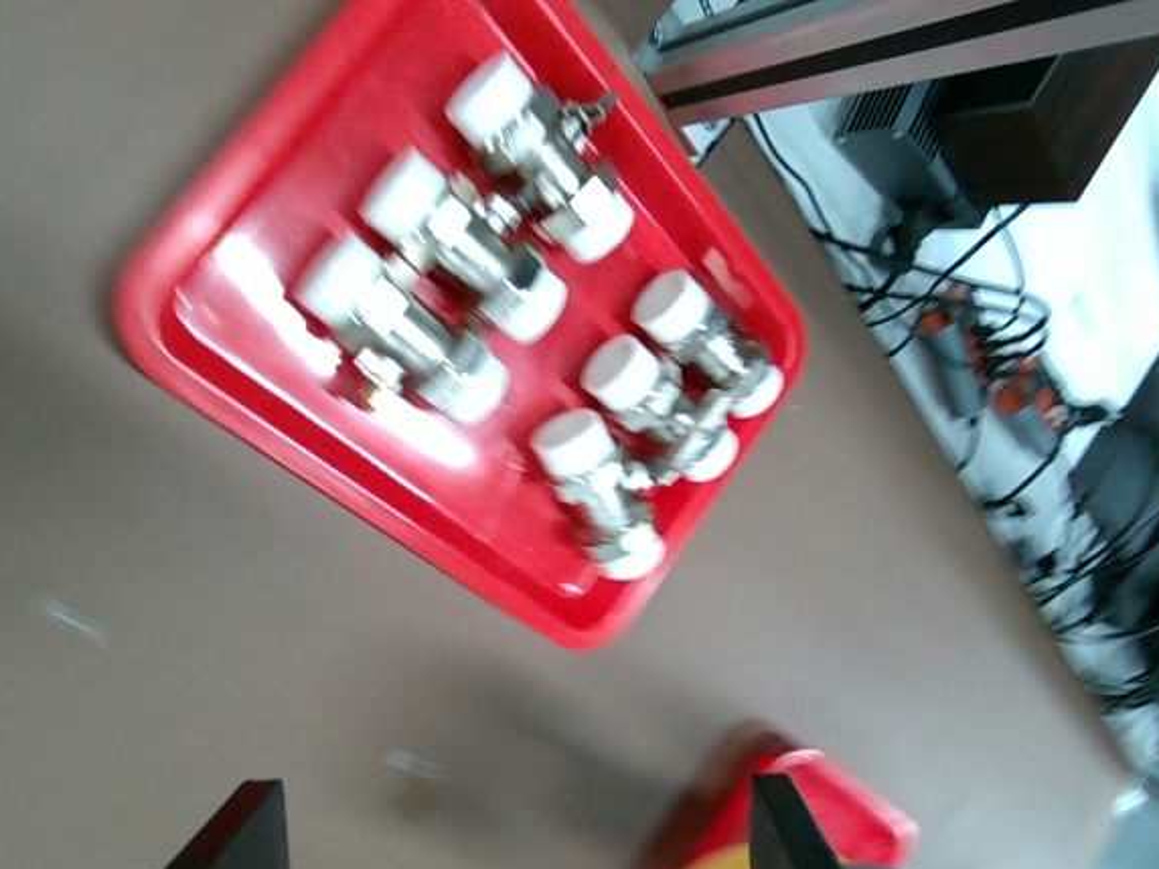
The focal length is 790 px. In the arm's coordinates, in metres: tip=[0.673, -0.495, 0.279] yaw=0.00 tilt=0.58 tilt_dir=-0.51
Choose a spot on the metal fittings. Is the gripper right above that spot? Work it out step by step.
Metal fittings: at (467, 266)
Going straight down, the gripper lands at: (276, 463)
Error right in the image ~ 0.098 m
Error up in the image ~ 0.086 m
Image right, in the arm's axes = (cos(yaw), sin(yaw)) = (cos(0.00), sin(0.00)) = (1.000, 0.000)
Image up, in the arm's axes = (-sin(yaw), cos(yaw)) = (0.000, 1.000)
Move = error right * image right + error up * image up = 0.098 * (1.000, 0.000) + 0.086 * (0.000, 1.000) = (0.098, 0.086) m
Goal = tip + move = (0.673, -0.495) + (0.098, 0.086) = (0.771, -0.409) m
Length of the move = sqrt(0.098**2 + 0.086**2) = 0.130 m
Lined up (within 0.02 m)? 0.130 >= 0.02, so no
